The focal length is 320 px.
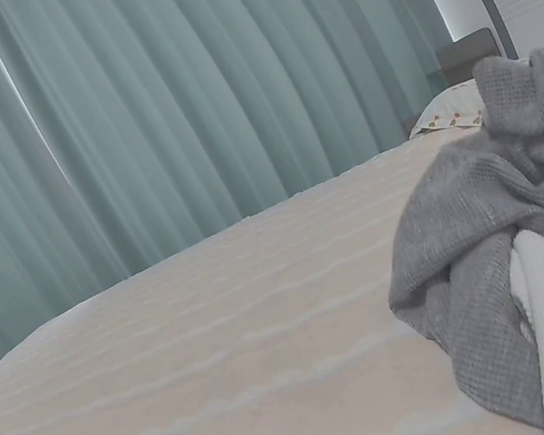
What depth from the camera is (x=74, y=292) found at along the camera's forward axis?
1350mm

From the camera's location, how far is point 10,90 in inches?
47.18

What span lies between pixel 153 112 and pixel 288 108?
516 millimetres

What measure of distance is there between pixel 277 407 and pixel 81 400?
10.26 inches

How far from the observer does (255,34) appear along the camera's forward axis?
1243 millimetres

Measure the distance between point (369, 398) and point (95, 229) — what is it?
141.9cm

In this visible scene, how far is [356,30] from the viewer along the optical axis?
130.1 centimetres

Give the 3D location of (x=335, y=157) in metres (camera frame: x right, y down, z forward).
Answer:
(0.252, -0.239, 1.347)

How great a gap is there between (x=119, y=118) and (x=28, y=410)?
117.9cm

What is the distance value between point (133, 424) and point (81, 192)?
4.313ft

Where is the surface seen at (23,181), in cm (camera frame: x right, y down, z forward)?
(-111.8, -23.5, 126.3)

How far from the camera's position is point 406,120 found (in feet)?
4.520

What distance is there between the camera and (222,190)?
1.305 m

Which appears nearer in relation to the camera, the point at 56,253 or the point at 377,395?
the point at 377,395

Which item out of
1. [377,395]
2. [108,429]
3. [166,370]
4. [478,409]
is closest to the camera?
[478,409]

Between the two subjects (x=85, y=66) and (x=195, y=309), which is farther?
(x=85, y=66)

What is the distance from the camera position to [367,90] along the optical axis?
1.338 meters

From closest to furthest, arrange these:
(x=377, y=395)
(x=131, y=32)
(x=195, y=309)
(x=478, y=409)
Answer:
(x=478, y=409), (x=377, y=395), (x=195, y=309), (x=131, y=32)

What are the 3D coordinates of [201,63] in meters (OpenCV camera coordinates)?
(-0.246, -0.605, 1.238)

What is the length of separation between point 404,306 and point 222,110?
3.917 feet

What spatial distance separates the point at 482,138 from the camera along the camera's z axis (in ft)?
0.673

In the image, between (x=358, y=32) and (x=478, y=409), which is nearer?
(x=478, y=409)

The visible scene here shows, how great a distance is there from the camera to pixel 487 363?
0.125 metres
